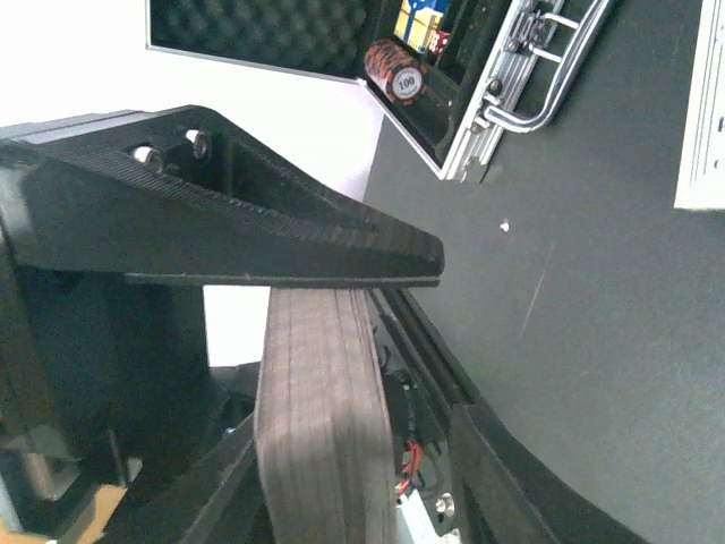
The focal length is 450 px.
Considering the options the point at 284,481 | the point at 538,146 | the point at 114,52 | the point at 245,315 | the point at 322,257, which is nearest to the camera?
the point at 284,481

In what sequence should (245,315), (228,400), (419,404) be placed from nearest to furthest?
(228,400) < (419,404) < (245,315)

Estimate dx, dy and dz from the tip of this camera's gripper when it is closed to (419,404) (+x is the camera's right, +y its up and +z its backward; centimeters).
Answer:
(4.8, -7.4, -26.8)

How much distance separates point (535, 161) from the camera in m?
0.275

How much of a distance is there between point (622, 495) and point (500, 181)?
19.7 centimetres

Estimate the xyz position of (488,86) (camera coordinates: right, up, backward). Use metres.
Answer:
(0.081, 0.115, -0.273)

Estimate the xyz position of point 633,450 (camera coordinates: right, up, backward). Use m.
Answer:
(0.130, -0.084, -0.207)

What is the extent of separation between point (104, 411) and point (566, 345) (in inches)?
8.93

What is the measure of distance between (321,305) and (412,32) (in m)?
0.367

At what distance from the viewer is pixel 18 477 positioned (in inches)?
4.19

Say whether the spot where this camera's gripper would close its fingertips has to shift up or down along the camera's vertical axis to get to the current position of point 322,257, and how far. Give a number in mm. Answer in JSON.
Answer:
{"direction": "up", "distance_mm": 36}

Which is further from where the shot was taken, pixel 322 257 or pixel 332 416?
pixel 322 257

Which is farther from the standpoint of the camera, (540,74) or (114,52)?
(114,52)

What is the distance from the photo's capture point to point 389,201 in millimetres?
471

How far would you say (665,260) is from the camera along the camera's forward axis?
0.647 ft

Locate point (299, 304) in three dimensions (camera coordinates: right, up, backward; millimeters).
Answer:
(-11, -6, -87)

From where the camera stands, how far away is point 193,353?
0.151 m

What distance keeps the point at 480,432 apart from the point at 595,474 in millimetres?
197

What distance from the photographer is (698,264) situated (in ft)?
0.603

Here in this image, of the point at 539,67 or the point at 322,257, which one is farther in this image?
the point at 539,67

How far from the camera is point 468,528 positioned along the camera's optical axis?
78 mm

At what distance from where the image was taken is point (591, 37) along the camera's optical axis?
23.2 centimetres

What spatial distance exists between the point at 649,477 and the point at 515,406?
0.089 metres

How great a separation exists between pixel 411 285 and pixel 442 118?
302 mm

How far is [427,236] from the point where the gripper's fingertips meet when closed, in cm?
4.4

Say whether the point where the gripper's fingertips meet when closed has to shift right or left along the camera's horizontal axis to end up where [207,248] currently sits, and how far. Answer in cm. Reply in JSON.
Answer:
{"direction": "left", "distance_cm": 2.9}

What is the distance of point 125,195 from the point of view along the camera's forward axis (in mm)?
71
